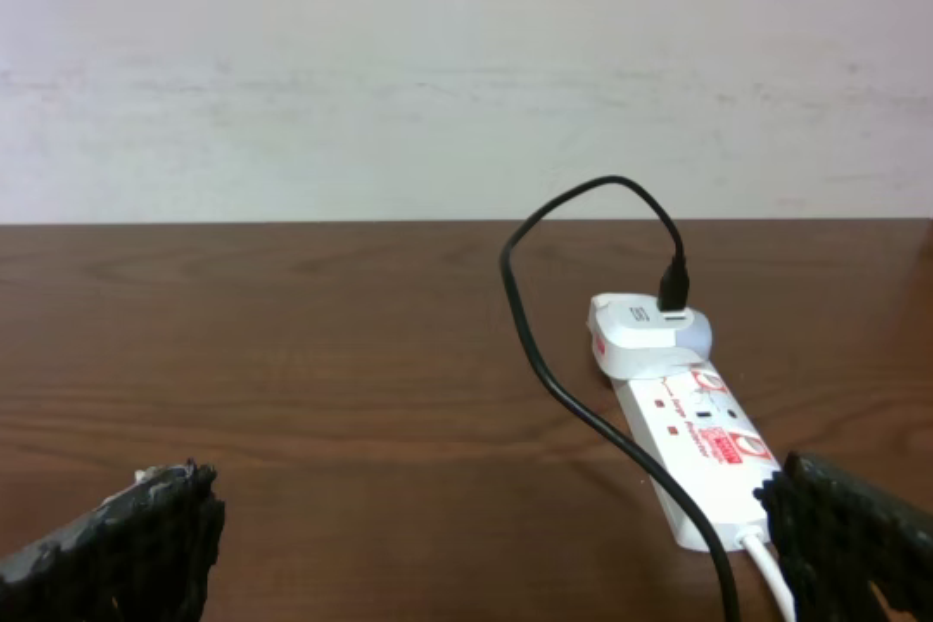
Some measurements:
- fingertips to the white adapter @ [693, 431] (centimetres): 24
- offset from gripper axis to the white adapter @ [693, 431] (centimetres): right by 11, down by 11
